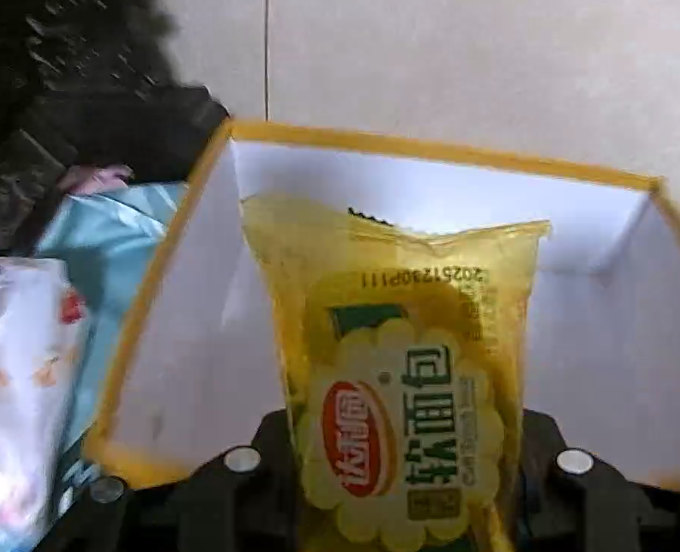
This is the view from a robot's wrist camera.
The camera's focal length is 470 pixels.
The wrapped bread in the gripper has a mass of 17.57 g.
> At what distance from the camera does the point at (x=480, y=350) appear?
Approx. 8.6 centimeters
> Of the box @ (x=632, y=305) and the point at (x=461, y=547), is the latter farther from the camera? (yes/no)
No
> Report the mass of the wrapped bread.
The wrapped bread has a mass of 17.57 g.
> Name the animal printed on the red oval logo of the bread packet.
No animal; the logo has Chinese characters.
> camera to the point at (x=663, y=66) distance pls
Approx. 29.4 centimeters
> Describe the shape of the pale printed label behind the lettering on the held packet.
A flower-like shape with scalloped edges.
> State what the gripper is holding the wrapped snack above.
An open box with a white interior.
